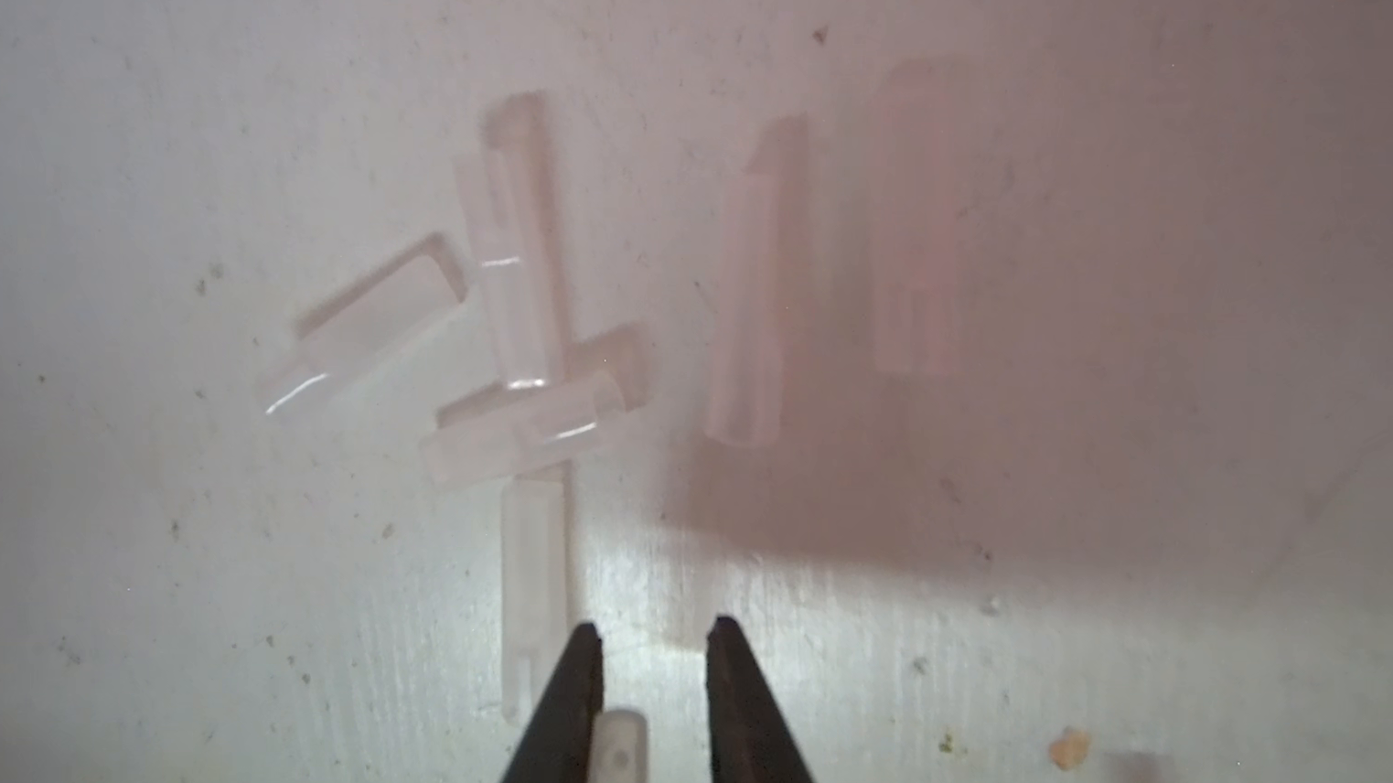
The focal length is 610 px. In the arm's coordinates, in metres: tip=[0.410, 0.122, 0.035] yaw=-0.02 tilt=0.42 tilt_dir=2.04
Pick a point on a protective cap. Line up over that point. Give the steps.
Protective cap: at (620, 764)
Going straight down, the gripper lands at: (691, 573)
Gap right in the picture ≈ 0.000 m
Gap up in the picture ≈ 0.004 m
Picture right, in the arm's axes = (cos(yaw), sin(yaw)) = (cos(-0.02), sin(-0.02)) = (1.000, -0.020)
Picture up, in the arm's axes = (-sin(yaw), cos(yaw)) = (0.020, 1.000)
Move = gap right × picture right + gap up × picture up = 0.000 × (1.000, -0.020) + 0.004 × (0.020, 1.000) = (0.000, 0.004) m
New position = tip + move = (0.410, 0.122) + (0.000, 0.004) = (0.410, 0.126) m
Distance to move = √(0.000² + 0.004²) = 0.004 m
Lined up before moving (within 0.02 m)? 0.004 < 0.02, so yes
